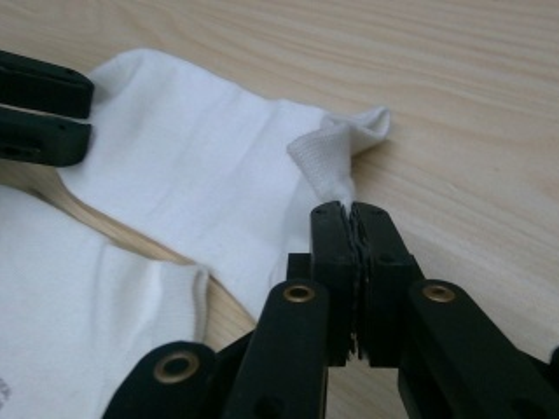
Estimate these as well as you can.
[request] What depth does the camera see the spot at pixel <49, 95> at, in mm?
[reply] 187
[request] Estimate, in the real 3D scene, the distance from the spot at pixel <49, 95> to the spot at pixel <294, 187>. (in mm)
[reply] 130
[request] How much distance separates the camera from the spot at pixel <294, 187>, in mm?
[reply] 143
[request] Which is closer to the camera if you compare the spot at pixel <364, 53> and the spot at pixel <58, 323>?
[reply] spot at pixel <58, 323>
[request] Depth of the spot at pixel <262, 273> from the viewer, in mm?
[reply] 125
[request] what is distance of the spot at pixel <505, 226> to the camera
(in mm)
[reply] 123
[request] distance from the spot at pixel <505, 226> to the spot at pixel <348, 173>, in mm?
[reply] 58
[request] Let me know the depth of the spot at pixel <348, 173>. (in mm)
[reply] 120
